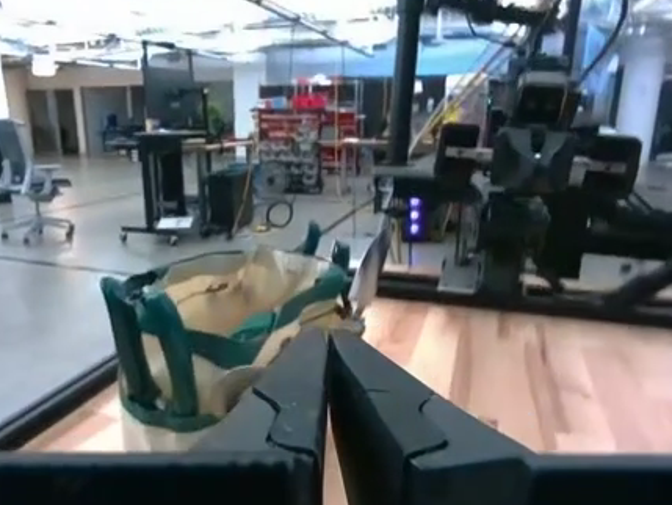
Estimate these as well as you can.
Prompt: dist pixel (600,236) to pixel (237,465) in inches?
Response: 40.0 inches

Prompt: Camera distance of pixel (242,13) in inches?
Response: 194.9 inches

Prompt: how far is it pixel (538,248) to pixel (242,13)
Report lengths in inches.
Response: 196.6 inches

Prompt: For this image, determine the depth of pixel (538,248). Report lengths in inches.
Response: 28.1 inches

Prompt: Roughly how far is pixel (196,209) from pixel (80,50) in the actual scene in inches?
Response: 81.0 inches

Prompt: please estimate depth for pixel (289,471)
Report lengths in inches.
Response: 1.4 inches

